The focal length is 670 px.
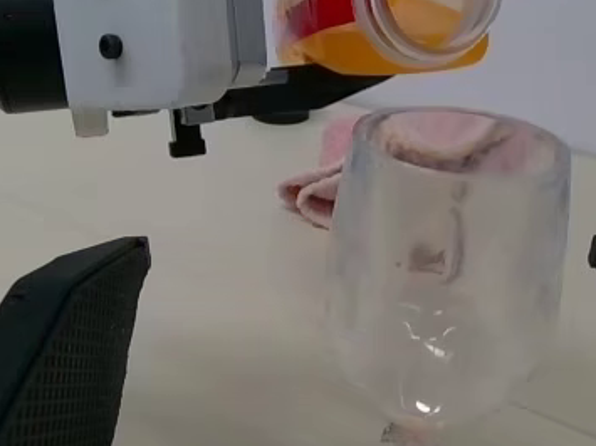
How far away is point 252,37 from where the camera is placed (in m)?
0.16

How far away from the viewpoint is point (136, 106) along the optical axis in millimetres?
158

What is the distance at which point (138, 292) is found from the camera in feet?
0.33

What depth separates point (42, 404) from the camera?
66mm

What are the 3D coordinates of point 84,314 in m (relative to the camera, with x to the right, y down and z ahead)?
(-0.024, 0.010, 0.077)

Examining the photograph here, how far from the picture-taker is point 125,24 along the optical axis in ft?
0.50

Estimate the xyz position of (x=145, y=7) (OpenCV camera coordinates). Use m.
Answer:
(-0.034, -0.048, 0.147)

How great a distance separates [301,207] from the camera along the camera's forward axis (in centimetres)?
50.2

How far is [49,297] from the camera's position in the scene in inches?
2.91

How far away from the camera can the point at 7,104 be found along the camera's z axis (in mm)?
196

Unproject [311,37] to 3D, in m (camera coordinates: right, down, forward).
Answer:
(0.004, -0.057, 0.200)

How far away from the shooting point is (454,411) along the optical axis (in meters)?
0.20
